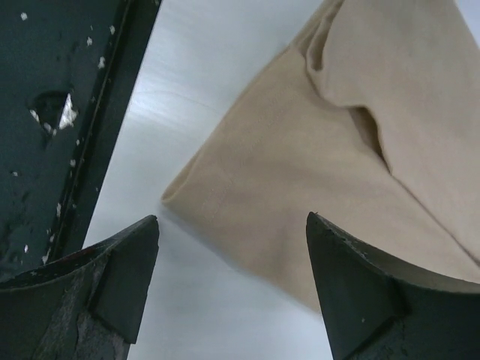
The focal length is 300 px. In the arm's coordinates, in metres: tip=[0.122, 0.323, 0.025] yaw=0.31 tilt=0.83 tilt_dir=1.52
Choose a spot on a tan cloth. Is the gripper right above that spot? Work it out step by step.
Tan cloth: at (297, 149)
Where the gripper would land: (224, 217)
Gap right in the picture: about 0.044 m
Gap up in the picture: about 0.037 m
Picture right, in the arm's axes = (cos(yaw), sin(yaw)) = (cos(0.31), sin(0.31)) = (0.952, 0.305)
Picture up, in the arm's axes = (-sin(yaw), cos(yaw)) = (-0.305, 0.952)
Move = gap right * picture right + gap up * picture up = 0.044 * (0.952, 0.305) + 0.037 * (-0.305, 0.952) = (0.031, 0.049) m
New position = tip + move = (0.122, 0.323) + (0.031, 0.049) = (0.153, 0.372) m
Distance to move = sqrt(0.031^2 + 0.049^2) = 0.058 m
Lined up (within 0.02 m)? 0.058 >= 0.02, so no
